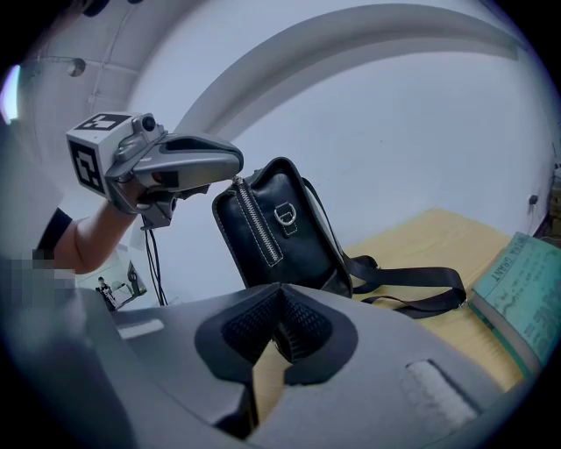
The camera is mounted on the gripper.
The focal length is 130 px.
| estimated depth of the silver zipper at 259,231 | 13.0 centimetres. |
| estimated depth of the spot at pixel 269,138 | 44.8 centimetres. |
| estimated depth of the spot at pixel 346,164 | 39.0 centimetres. |
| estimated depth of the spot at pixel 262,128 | 44.4 centimetres. |
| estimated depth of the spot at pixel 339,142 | 37.6 centimetres. |
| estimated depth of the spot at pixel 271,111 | 41.3 centimetres. |
